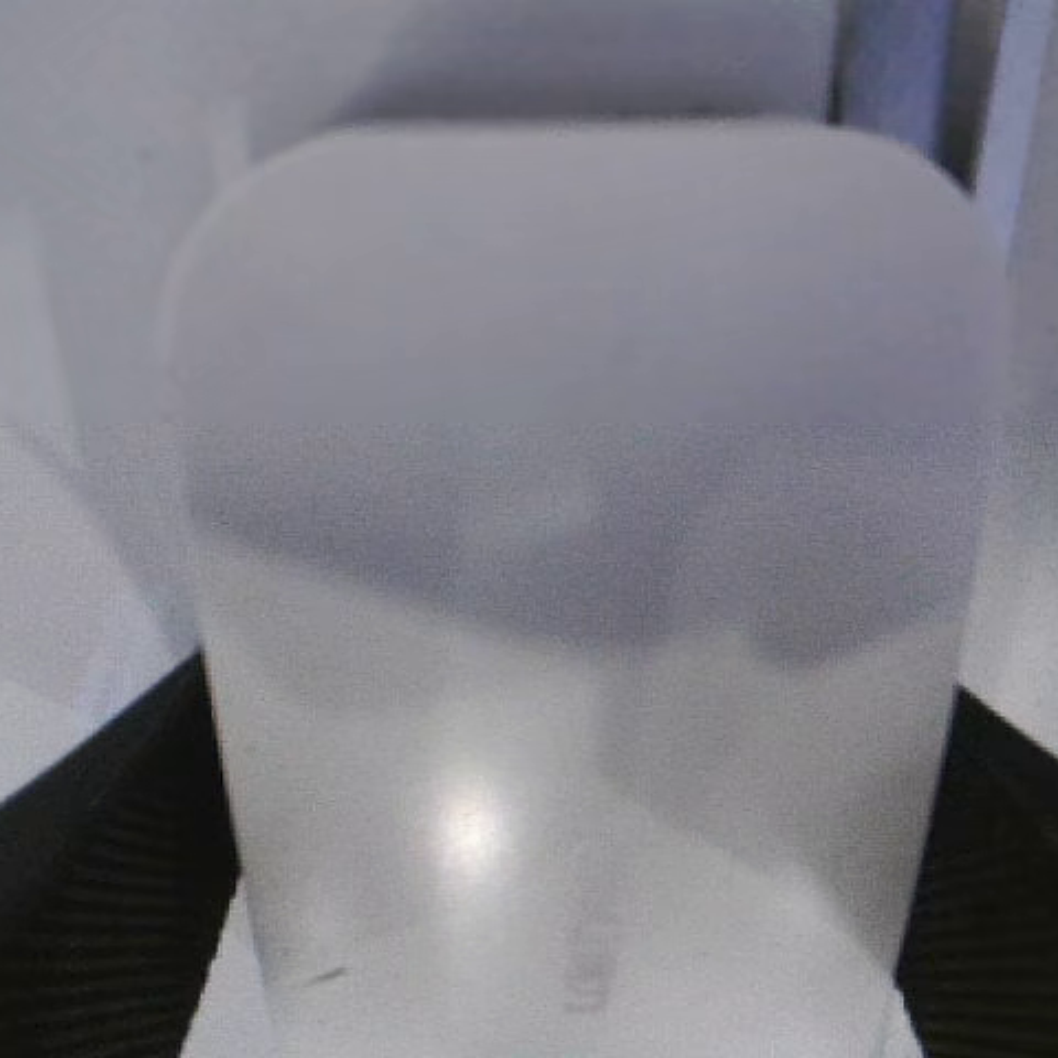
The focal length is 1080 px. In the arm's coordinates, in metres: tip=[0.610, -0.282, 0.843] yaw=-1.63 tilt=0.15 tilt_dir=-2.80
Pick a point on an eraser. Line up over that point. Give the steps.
Eraser: at (580, 554)
Where the gripper would land: (541, 715)
Offset right in the image ≈ 0.001 m
Offset up in the image ≈ 0.037 m
Image right, in the arm's axes = (cos(yaw), sin(yaw)) = (cos(-1.63), sin(-1.63)) = (-0.059, -0.998)
Image up, in the arm's axes = (-sin(yaw), cos(yaw)) = (0.998, -0.059)
Move = offset right × image right + offset up × image up = 0.001 × (-0.059, -0.998) + 0.037 × (0.998, -0.059) = (0.037, -0.003) m
Target = tip + move = (0.610, -0.282) + (0.037, -0.003) = (0.647, -0.285) m
Length of the move = √(0.037² + (-0.003)²) = 0.037 m
Lined up already (within 0.02 m)? 0.037 ≥ 0.02, so no
